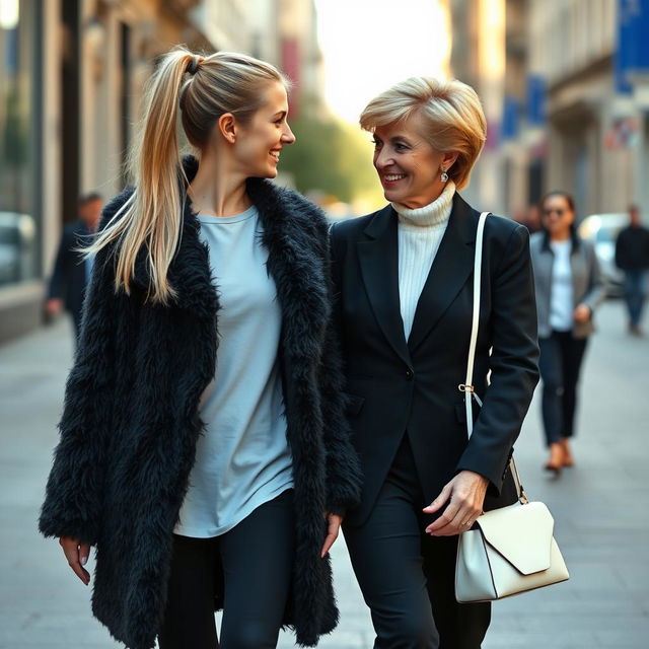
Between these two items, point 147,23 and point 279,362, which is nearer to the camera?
point 279,362

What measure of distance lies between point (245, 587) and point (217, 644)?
0.90ft

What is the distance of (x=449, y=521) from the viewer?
3.26m

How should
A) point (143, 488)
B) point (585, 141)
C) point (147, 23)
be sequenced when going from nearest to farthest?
point (143, 488) → point (147, 23) → point (585, 141)

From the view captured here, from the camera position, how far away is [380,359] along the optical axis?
3.43 m

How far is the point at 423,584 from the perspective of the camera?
325 cm

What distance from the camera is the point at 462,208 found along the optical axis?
355cm

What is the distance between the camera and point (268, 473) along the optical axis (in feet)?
10.6

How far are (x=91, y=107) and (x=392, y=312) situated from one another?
73.0 feet

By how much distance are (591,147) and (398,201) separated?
143 feet

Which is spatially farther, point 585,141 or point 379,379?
point 585,141

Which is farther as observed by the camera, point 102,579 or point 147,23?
point 147,23

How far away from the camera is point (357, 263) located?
11.6 ft

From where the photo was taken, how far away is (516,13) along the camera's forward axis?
2773 inches

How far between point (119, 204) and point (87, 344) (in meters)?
0.36

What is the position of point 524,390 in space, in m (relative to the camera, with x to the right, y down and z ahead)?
(0.51, 0.17, 3.41)

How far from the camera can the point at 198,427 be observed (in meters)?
3.18

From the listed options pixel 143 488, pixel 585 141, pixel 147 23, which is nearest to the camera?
pixel 143 488

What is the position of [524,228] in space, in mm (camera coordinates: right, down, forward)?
(512, -245, 3445)

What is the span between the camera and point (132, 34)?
28953 millimetres

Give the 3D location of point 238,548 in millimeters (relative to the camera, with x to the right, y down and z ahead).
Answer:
(-200, 521, 3143)

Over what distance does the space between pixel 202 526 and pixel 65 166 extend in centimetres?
2109

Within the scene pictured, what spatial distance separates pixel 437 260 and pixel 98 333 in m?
0.88
